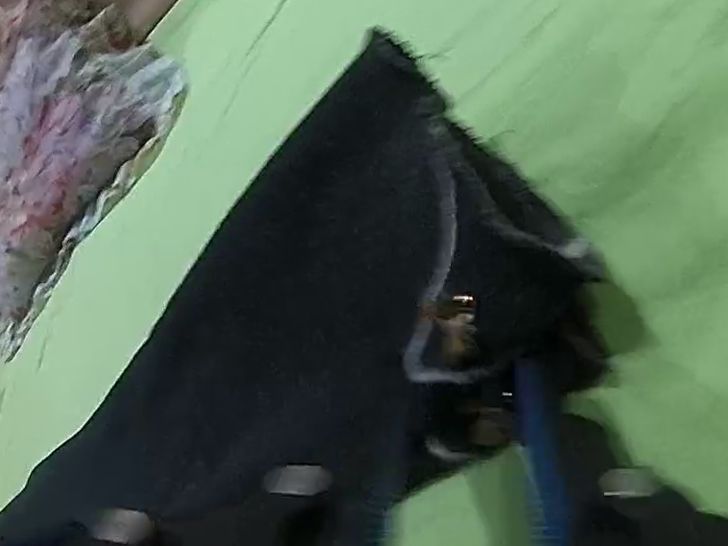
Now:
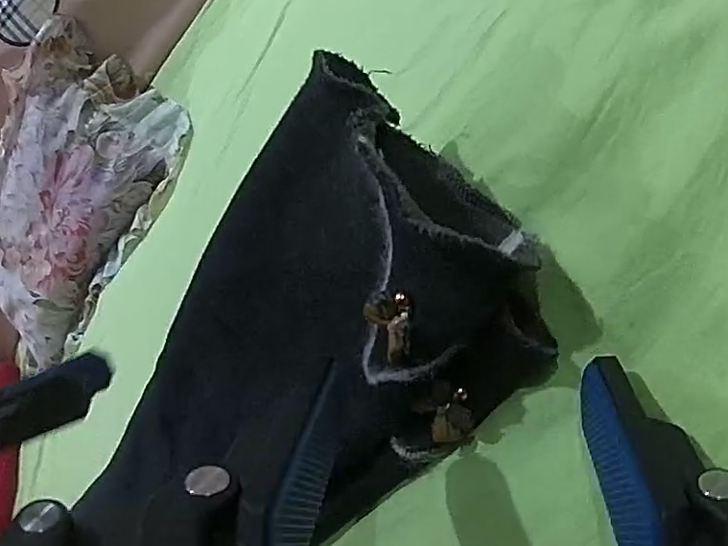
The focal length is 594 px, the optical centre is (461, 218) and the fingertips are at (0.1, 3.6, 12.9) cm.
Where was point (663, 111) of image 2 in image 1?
out of view
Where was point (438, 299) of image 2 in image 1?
[504, 303]
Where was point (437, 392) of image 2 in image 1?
[486, 394]
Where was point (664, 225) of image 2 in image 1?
[727, 246]
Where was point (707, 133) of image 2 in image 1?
out of view
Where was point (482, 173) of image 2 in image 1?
[531, 172]
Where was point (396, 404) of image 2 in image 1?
[438, 403]
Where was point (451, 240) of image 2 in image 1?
[526, 245]
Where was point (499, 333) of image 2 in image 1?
[555, 339]
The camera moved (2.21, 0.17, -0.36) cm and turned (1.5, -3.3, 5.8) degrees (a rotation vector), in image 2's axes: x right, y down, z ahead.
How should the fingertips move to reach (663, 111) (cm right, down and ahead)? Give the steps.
Match in image 1: out of view, so can't triangulate
Depth ≈ 12.6 cm
Right of the camera ≈ 4.5 cm
Down from the camera ≈ -2.4 cm
From the fingertips = (right, down, depth) - fingertips = (4.5, -2.4, 12.6) - (0.1, 3.6, 12.9) = (4.4, -6.0, -0.3) cm
Between the fingers? no
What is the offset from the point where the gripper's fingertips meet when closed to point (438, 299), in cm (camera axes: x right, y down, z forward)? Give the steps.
Match in image 1: (504, 303)
Lens distortion: small
With the camera's turn undone = (504, 303) rotated by (-1.5, 3.3, -5.8) degrees = (548, 313)
Parallax in x = 548 - 438 = 110 px
Pixels from centre = 548 - 461 = 87 px
Depth = (focal length × move right - pixels from centre × move ahead) / parallax = (594 × 2.21 - 87 × (-0.36)) / 110 = (1312.74 - (-31.32)) / 110 = 1344.06 / 110 = 12.2 cm
Right of the camera = (x - centre x) × depth / focal length = (438 - 461) × 12.2 / 594 = -0.5 cm
Down from the camera = (y - centre y) × depth / focal length = (299 - 218) × 12.2 / 594 = 1.7 cm
From the fingertips = (right, down, depth) - fingertips = (-0.5, 1.7, 12.2) - (0.1, 3.6, 12.9) = (-0.6, -1.9, -0.7) cm
Between the fingers? no
